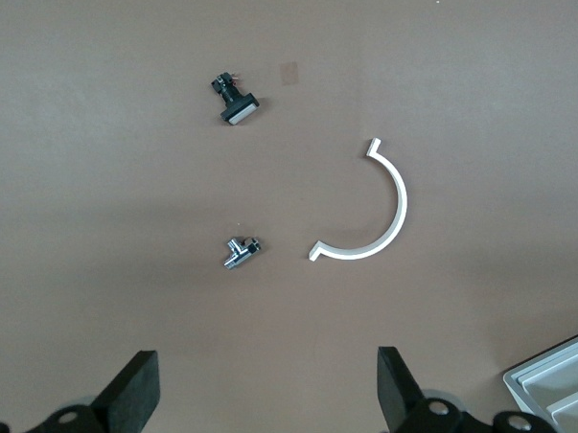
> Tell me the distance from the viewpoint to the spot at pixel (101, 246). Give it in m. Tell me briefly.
From where the picture was taken, the spot at pixel (101, 246) is about 0.569m away.
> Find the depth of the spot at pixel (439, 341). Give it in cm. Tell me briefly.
Relative to the camera, the spot at pixel (439, 341) sits at a depth of 57.4cm.
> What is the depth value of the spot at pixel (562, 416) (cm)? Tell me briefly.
The spot at pixel (562, 416) is at a depth of 48.6cm.
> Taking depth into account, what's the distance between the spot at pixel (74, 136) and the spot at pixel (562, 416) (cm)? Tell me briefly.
The Euclidean distance from the spot at pixel (74, 136) to the spot at pixel (562, 416) measures 77.7cm.
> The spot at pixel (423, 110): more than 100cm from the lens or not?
No
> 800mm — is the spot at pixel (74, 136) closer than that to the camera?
Yes
